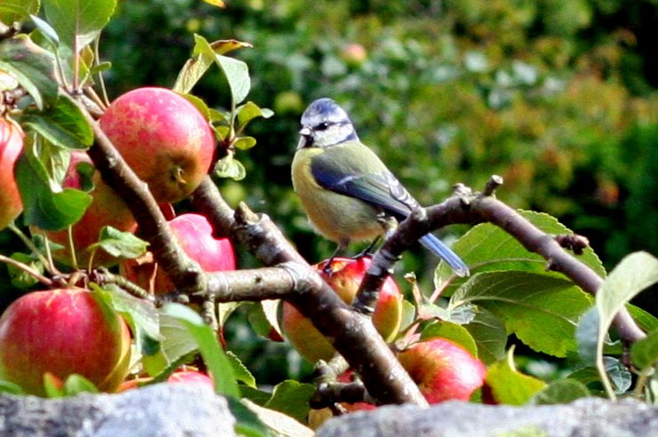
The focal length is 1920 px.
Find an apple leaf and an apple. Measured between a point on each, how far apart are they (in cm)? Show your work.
Apple leaf: at (505, 251), depth ≈ 94.2 cm
Apple: at (347, 291), depth ≈ 98.4 cm
Difference in the image plane ≈ 8.0 cm
Depth difference = 98.4 - 94.2 = 4.2 cm
Total distance = √(difference in the image plane² + depth difference²) = √(8.0² + 4.2²) = 9.0 cm
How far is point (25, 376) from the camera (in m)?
0.804
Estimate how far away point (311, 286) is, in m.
0.859
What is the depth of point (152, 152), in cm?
86.7
